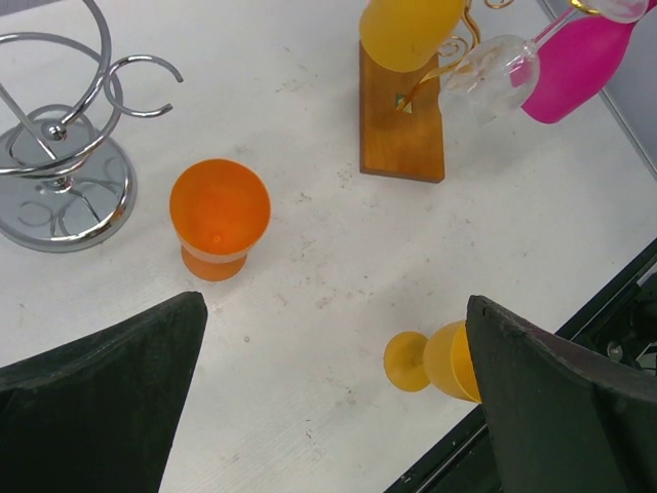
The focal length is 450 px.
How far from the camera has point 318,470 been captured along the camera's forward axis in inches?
19.77

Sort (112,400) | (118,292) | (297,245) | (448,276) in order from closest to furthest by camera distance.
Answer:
(112,400) → (118,292) → (297,245) → (448,276)

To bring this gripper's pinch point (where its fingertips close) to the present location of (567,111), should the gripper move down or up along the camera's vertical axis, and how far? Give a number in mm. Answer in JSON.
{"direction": "up", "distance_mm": 162}

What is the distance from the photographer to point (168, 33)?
0.575 metres

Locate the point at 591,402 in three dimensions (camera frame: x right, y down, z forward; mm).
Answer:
(42, 25, 69)

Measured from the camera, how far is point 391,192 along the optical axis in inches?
24.00

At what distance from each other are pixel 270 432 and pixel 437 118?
0.472 meters

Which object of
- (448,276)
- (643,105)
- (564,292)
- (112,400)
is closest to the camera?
(112,400)

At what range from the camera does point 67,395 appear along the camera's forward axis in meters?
0.080

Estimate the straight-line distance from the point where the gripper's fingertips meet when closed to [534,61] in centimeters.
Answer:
33.8

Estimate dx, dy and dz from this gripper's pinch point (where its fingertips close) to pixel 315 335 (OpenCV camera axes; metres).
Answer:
(-0.017, 0.088, 0.388)

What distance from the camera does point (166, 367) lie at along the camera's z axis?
120 millimetres

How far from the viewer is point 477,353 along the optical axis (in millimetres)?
131

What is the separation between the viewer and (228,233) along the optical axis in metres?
0.395

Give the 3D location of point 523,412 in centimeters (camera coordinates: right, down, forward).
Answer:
(4.4, 3.7, 9.7)

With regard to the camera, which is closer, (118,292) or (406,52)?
(406,52)

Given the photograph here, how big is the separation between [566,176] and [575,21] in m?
0.341

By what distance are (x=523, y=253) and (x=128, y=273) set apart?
531 millimetres

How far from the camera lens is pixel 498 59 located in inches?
15.11

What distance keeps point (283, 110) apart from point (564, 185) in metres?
0.460

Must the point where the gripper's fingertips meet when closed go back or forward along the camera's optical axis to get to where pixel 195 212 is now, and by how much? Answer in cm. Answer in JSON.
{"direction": "forward", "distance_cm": 24.2}

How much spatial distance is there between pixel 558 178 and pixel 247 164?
494 mm

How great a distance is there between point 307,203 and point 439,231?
0.191m

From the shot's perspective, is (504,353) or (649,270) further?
(649,270)

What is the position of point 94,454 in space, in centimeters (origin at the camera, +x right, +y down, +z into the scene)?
(-4.5, 4.1, 8.8)

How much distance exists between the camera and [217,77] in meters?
0.579

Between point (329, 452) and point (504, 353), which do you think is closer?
point (504, 353)
